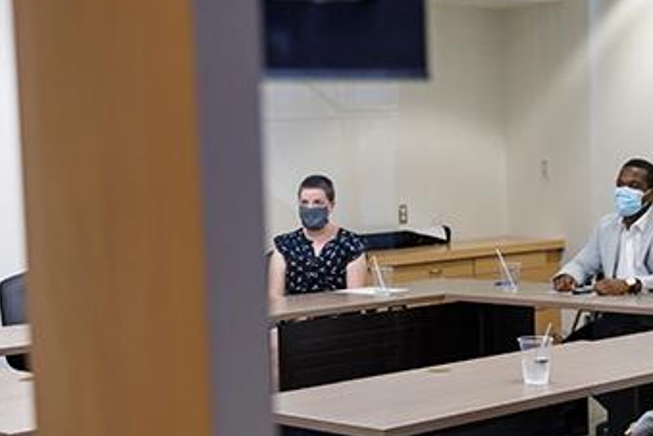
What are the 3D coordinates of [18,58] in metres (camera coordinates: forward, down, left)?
(1.19, -0.12, 0.24)

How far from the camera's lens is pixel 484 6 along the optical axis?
1749 mm

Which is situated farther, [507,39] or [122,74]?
[507,39]

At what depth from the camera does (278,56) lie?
1.06 m

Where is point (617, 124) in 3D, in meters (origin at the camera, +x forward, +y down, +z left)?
(2.67, -0.17, -0.53)

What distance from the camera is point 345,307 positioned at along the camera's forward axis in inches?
87.4

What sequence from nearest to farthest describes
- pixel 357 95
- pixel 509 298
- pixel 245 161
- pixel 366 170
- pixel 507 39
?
pixel 245 161
pixel 357 95
pixel 366 170
pixel 507 39
pixel 509 298

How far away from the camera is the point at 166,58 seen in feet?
3.37

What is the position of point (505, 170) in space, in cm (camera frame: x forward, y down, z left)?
(251, -8, -30)

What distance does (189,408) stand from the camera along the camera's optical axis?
104 cm

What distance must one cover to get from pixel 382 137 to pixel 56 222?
493 mm

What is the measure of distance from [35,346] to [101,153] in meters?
0.19

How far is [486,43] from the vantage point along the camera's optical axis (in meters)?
1.78

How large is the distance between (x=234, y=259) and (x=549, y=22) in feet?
5.40

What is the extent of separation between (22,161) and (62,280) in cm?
11

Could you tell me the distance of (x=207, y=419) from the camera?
103 cm

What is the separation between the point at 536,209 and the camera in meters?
2.80

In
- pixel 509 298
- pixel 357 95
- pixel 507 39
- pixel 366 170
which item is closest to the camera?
pixel 357 95

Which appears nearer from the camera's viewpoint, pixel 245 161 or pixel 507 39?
pixel 245 161

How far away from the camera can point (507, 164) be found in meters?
2.50

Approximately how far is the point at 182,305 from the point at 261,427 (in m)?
0.11

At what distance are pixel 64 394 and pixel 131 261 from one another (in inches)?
6.0

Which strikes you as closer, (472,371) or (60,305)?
(60,305)
